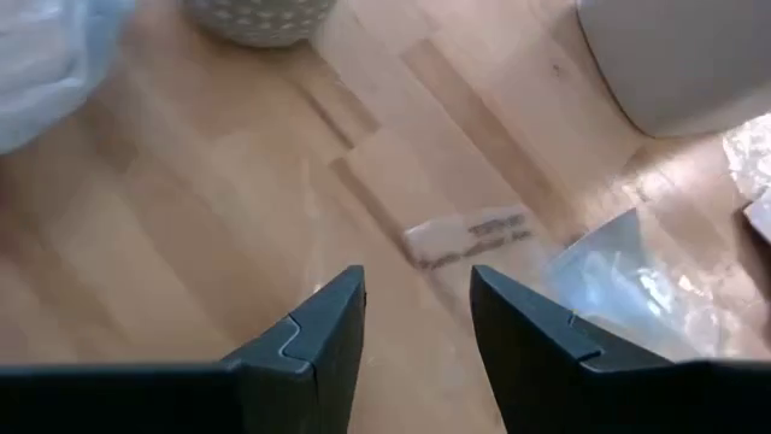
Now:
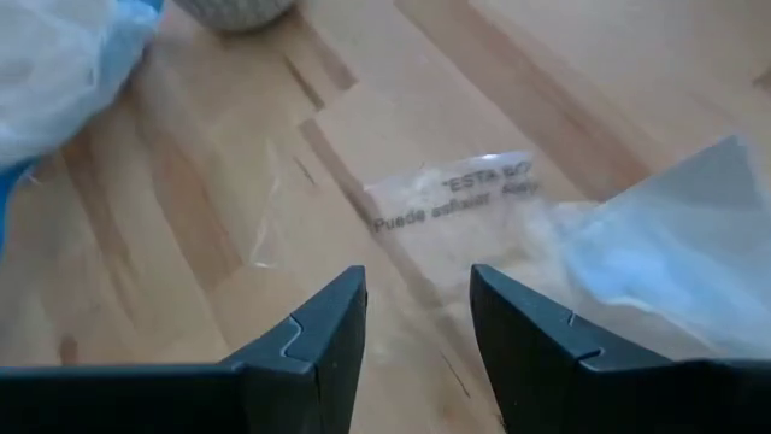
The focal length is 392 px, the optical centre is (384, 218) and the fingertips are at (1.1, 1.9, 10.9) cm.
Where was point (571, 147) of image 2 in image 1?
[546, 207]
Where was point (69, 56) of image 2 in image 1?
[47, 33]
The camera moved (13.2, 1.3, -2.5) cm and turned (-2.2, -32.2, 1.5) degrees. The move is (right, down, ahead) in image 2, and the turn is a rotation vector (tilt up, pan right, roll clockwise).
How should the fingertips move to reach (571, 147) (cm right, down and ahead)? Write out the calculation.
Match in image 1: (546, 207)
Lens distortion: small
Without the rotation = (546, 207) rotated by (2.2, 32.2, -1.5) degrees = (937, 169)
Disparity in x = 937 − 571 = 366 px
Pixels from centre = 937 − 384 = 553 px
Depth = (focal length × move right − pixels from centre × move ahead) / disparity = (392 × 13.2 − 553 × (-2.5)) / 366 = (5174.4 − (-1382.5)) / 366 = 6556.9 / 366 = 17.9 cm
Right of the camera = (x − centre x) × depth / focal length = (571 − 384) × 17.9 / 392 = 8.5 cm
Down from the camera = (y − centre y) × depth / focal length = (147 − 218) × 17.9 / 392 = -3.2 cm
From the fingertips = (right, down, depth) − fingertips = (8.5, -3.2, 17.9) − (1.1, 1.9, 10.9) = (7.4, -5.1, 7.0) cm
Between the fingers? no
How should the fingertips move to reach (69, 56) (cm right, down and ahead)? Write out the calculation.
Match in image 1: (47, 33)
Lens distortion: small
Without the rotation = (47, 33) rotated by (2.2, 32.2, -1.5) degrees = (320, 65)
Disparity in x = 320 − 69 = 251 px
Pixels from centre = 320 − 384 = -64 px
Depth = (focal length × move right − pixels from centre × move ahead) / disparity = (392 × 13.2 − (-64) × (-2.5)) / 251 = (5174.4 − 160) / 251 = 5014.4 / 251 = 20.0 cm
Right of the camera ≈ -16.3 cm
Down from the camera ≈ -8.4 cm
From the fingertips = (right, down, depth) − fingertips = (-16.3, -8.4, 20.0) − (1.1, 1.9, 10.9) = (-17.4, -10.3, 9.1) cm
Between the fingers? no
